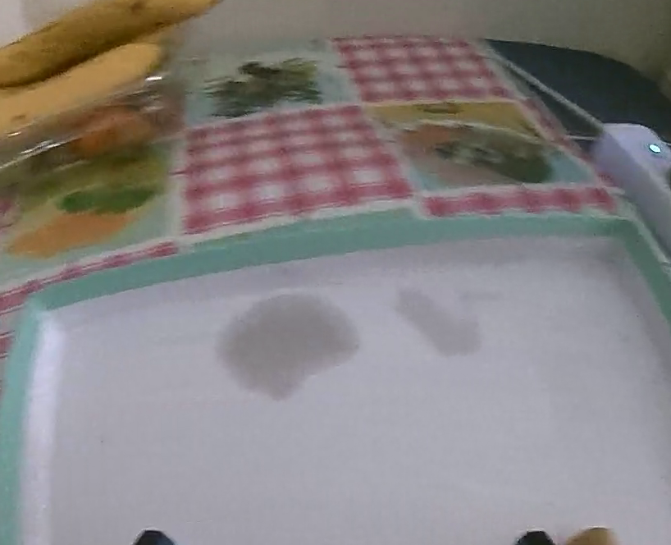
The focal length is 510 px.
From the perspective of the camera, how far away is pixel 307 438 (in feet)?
0.590

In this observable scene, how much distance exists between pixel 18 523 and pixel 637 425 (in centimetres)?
25.4

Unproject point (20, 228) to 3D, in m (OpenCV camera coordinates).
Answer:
(-0.192, -0.039, 0.268)

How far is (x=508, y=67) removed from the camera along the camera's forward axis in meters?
0.391

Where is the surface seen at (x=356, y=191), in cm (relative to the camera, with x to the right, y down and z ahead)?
(1.1, -4.3, 26.4)

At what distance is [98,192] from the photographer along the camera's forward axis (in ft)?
0.930

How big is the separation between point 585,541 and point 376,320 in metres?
0.122

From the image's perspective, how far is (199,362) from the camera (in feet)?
0.662

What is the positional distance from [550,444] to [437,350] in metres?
0.061

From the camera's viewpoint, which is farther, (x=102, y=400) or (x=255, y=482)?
(x=102, y=400)

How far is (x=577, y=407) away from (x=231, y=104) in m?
0.300

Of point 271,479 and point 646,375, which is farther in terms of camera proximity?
point 646,375

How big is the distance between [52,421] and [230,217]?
131mm

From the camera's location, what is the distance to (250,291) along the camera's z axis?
222 mm

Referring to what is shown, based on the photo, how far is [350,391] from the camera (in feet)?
0.633

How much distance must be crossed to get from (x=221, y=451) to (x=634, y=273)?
21.0 cm

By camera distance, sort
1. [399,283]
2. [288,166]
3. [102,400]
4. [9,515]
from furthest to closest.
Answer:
[288,166]
[399,283]
[102,400]
[9,515]

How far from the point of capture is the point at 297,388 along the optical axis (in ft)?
0.636

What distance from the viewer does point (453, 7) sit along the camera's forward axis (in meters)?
0.419

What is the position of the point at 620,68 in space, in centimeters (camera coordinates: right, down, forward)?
(29.0, -23.6, 44.3)

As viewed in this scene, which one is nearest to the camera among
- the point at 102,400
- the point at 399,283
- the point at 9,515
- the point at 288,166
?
the point at 9,515

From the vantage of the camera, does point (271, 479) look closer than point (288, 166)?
Yes

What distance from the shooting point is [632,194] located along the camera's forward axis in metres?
0.281
